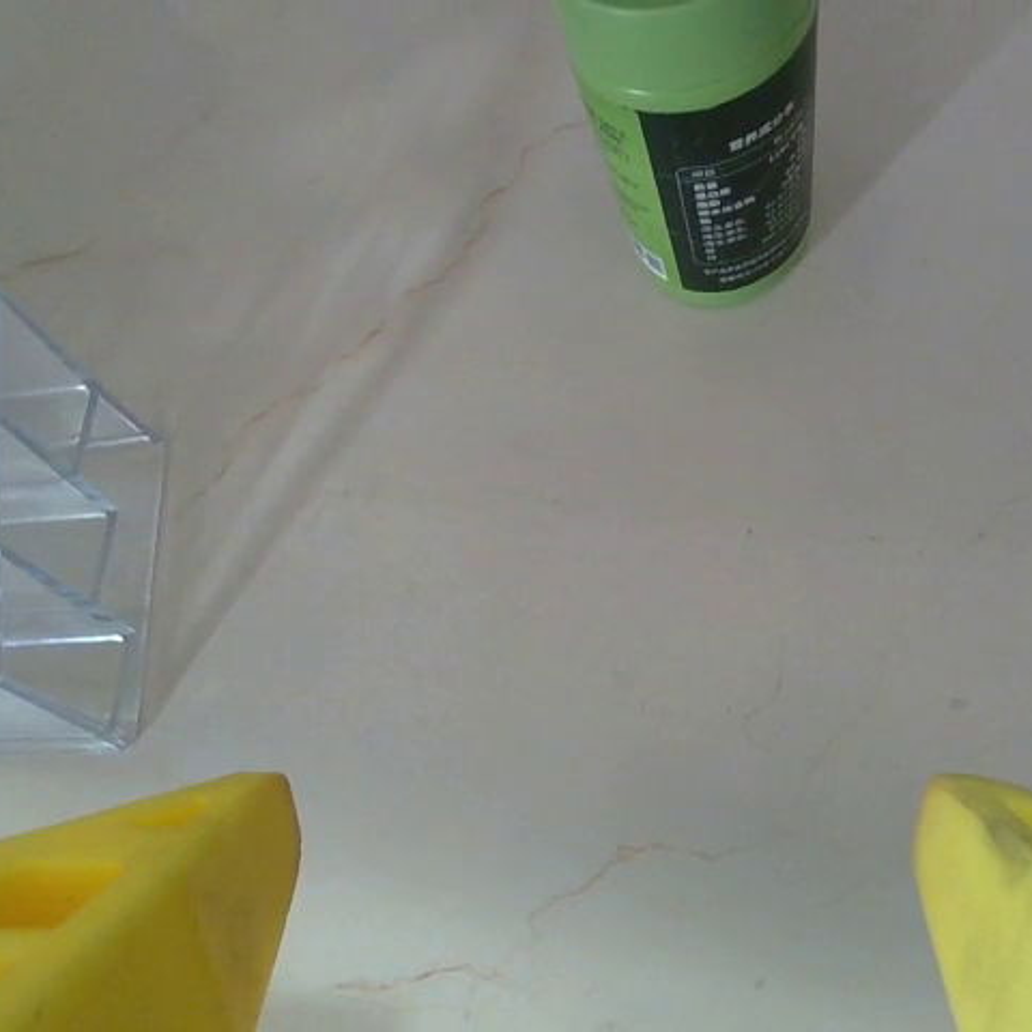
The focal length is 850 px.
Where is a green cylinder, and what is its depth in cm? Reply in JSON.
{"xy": [719, 140], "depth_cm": 16.5}
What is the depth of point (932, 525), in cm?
20.8
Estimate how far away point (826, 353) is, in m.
0.224
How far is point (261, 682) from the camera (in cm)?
23.7
